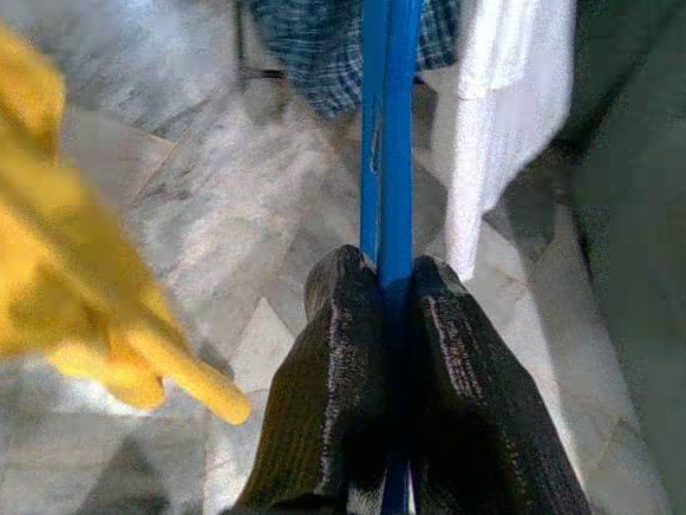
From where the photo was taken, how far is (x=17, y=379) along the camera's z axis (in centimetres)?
67.4

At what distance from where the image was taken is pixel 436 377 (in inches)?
2.47

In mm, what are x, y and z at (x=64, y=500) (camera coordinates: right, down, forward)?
(-359, 313, 614)

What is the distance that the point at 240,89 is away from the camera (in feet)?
3.354

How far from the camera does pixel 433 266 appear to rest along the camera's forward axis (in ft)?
0.275

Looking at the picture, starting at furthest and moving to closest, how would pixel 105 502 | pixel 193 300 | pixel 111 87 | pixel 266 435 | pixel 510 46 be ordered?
pixel 111 87 → pixel 193 300 → pixel 105 502 → pixel 510 46 → pixel 266 435

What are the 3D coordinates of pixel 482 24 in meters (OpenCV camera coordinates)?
(0.122, -0.204, 0.416)

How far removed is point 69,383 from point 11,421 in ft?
0.261

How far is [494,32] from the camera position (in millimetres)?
423

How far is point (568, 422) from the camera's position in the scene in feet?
2.513

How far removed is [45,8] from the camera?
1.063m

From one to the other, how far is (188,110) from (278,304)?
464 mm

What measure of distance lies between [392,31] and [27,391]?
2.545 feet

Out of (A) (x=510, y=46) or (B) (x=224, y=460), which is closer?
(A) (x=510, y=46)

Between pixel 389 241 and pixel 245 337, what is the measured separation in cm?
71.2

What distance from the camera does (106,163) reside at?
2.894 ft

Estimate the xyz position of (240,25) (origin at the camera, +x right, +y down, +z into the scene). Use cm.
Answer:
(-20.6, -46.3, 95.4)

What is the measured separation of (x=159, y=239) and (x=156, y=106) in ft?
1.025

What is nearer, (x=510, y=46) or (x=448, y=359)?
(x=448, y=359)

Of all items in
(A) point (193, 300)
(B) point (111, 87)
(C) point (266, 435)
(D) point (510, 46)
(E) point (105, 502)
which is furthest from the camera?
(B) point (111, 87)

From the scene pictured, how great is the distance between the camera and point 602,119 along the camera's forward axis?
2.831ft

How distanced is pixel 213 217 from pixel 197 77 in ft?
1.192

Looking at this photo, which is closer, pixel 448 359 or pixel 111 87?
pixel 448 359
